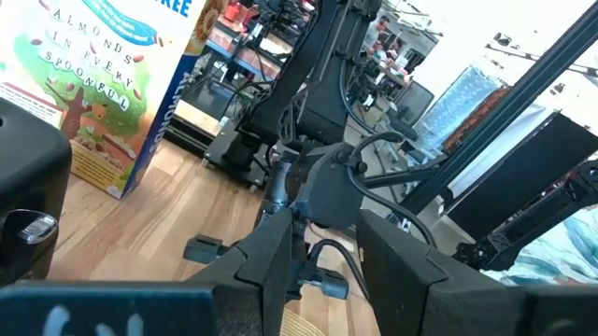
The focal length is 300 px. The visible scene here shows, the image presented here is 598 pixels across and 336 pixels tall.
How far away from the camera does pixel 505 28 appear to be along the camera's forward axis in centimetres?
433.3

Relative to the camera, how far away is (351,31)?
0.375 m

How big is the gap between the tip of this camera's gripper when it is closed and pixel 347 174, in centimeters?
17.9

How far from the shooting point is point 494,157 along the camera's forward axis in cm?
376.2

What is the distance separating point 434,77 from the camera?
4832 millimetres

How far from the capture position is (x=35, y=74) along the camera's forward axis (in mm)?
362

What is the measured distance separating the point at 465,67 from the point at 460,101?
518 mm

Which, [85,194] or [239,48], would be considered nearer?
[85,194]

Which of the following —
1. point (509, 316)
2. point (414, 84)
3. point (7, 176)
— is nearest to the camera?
point (509, 316)

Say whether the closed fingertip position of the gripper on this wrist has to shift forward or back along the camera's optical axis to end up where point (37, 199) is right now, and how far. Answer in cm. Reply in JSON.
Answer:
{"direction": "forward", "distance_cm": 10.0}

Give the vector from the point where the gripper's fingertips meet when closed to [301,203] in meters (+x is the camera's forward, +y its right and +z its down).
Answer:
(0.164, -0.010, 0.010)

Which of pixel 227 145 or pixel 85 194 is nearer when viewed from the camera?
pixel 85 194

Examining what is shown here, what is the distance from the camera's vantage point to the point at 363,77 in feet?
5.479

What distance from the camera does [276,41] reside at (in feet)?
5.622

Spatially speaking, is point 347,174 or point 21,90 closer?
point 347,174

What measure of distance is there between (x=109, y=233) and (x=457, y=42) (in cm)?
540.3

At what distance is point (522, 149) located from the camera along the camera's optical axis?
3289mm

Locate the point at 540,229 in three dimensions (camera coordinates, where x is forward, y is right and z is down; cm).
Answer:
(63.5, 50.8, 12.5)

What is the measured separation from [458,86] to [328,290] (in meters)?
5.131

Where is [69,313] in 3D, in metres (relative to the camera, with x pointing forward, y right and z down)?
(0.035, -0.027, 0.017)

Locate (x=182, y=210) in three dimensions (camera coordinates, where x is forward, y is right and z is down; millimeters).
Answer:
(474, -186, 63)

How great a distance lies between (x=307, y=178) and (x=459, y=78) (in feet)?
16.959

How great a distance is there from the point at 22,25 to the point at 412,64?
532.5cm

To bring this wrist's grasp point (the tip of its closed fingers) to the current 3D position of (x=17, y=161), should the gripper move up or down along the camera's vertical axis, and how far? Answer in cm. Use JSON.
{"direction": "up", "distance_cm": 2.5}

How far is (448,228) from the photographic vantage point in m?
3.572

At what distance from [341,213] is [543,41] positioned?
5.427 m

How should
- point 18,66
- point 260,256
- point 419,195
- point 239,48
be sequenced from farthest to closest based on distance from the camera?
point 239,48
point 419,195
point 18,66
point 260,256
